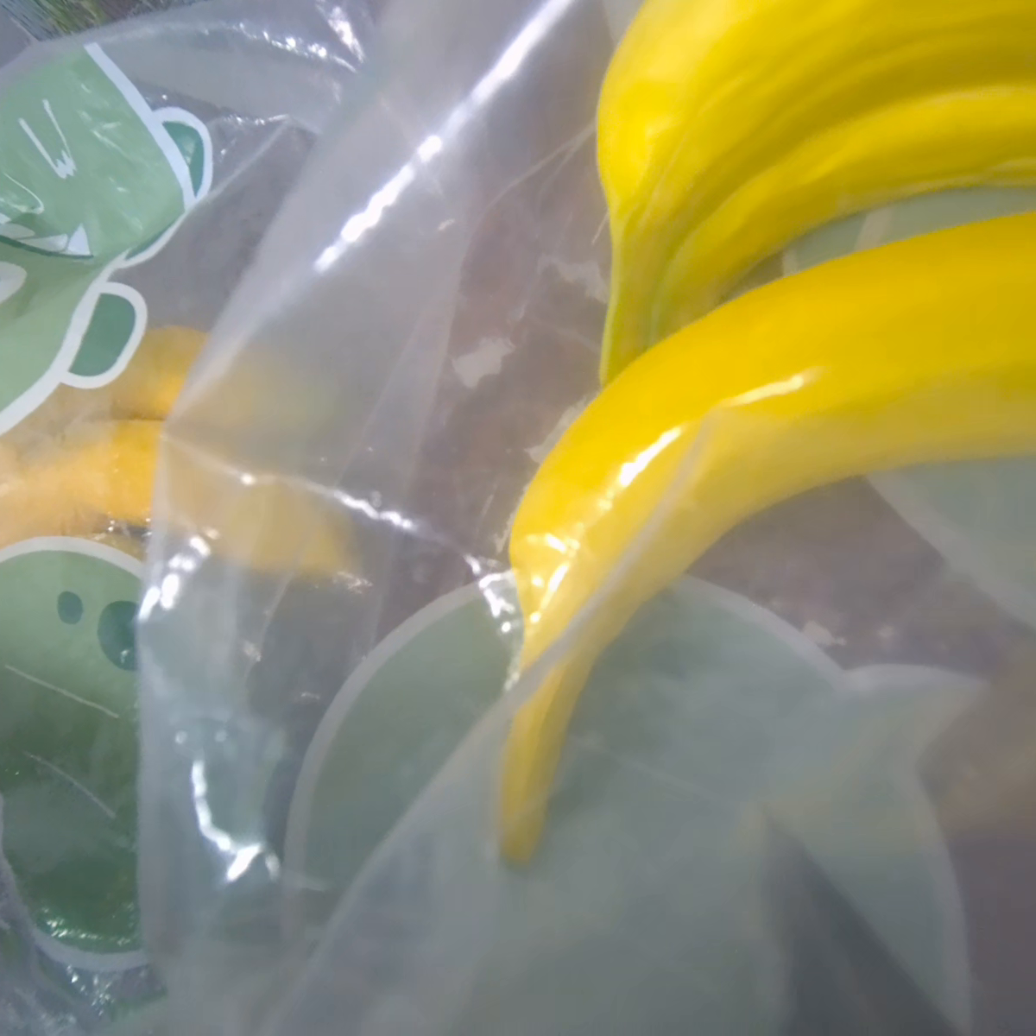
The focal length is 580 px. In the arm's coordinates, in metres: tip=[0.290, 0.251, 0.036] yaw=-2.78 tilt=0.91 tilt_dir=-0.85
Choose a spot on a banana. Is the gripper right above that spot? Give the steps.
Banana: at (780, 113)
Where the gripper would land: (645, 838)
Offset right in the picture ~ 0.043 m
Offset up in the picture ~ 0.101 m
Picture right, in the arm's axes = (cos(yaw), sin(yaw)) = (cos(-2.78), sin(-2.78)) = (-0.935, -0.354)
Picture up, in the arm's axes = (-sin(yaw), cos(yaw)) = (0.354, -0.935)
Move = offset right * picture right + offset up * picture up = 0.043 * (-0.935, -0.354) + 0.101 * (0.354, -0.935) = (-0.004, -0.110) m
Goal = tip + move = (0.290, 0.251) + (-0.004, -0.110) = (0.286, 0.141) m
Distance to move = sqrt((-0.004)**2 + (-0.110)**2) = 0.110 m
Lined up (within 0.02 m)? 0.110 >= 0.02, so no
